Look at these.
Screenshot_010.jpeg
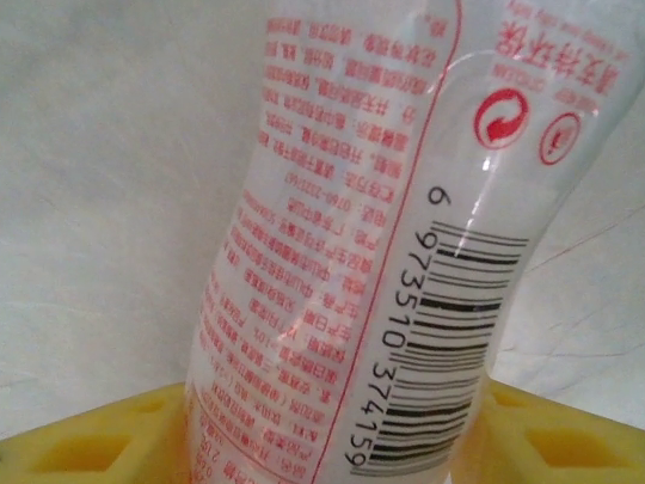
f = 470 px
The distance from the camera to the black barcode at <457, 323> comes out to seven centimetres.
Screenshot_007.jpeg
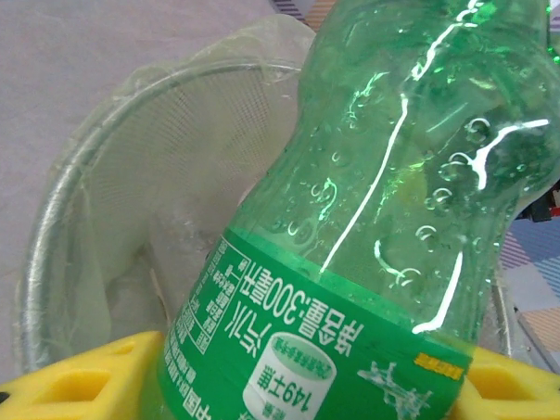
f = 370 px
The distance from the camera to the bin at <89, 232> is fifteen centimetres.
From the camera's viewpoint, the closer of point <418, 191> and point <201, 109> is point <418, 191>.
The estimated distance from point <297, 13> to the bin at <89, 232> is seventy-two centimetres.
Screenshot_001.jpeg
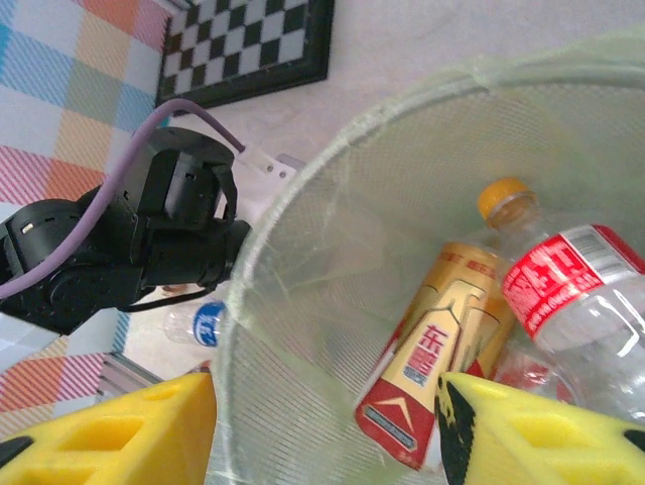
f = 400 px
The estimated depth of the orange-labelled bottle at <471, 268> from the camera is twenty-four centimetres.
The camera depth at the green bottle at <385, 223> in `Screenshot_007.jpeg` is six centimetres.
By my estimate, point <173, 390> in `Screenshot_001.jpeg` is eight centimetres from the camera.
